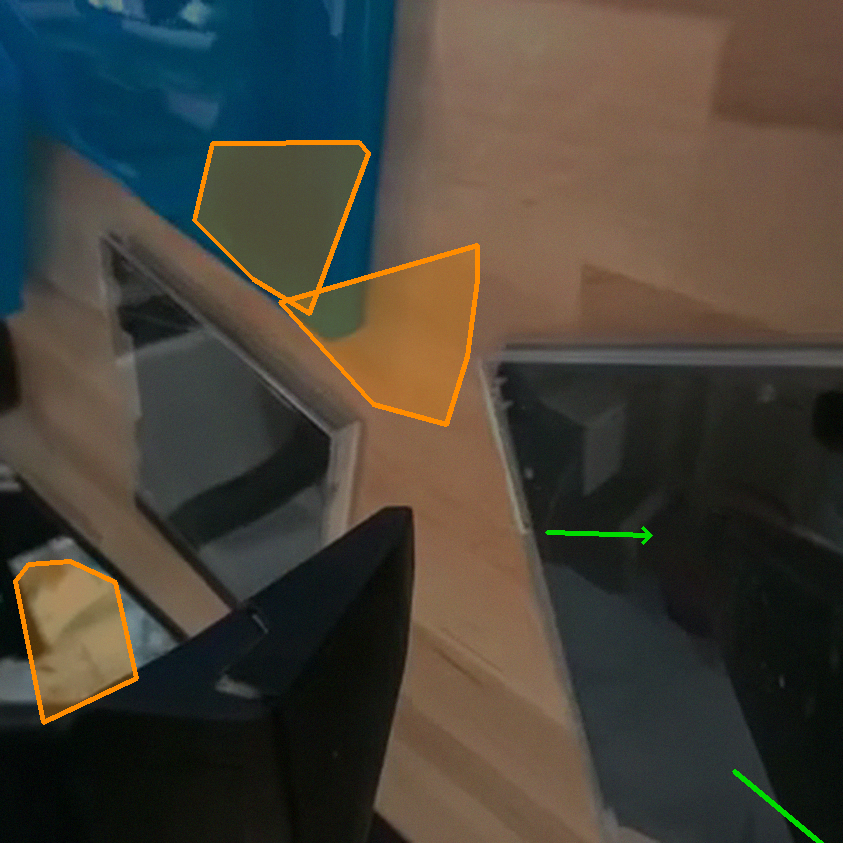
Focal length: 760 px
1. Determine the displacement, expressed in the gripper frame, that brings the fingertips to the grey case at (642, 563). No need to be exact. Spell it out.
right: two centimetres, down: three centimetres, forward: five centimetres
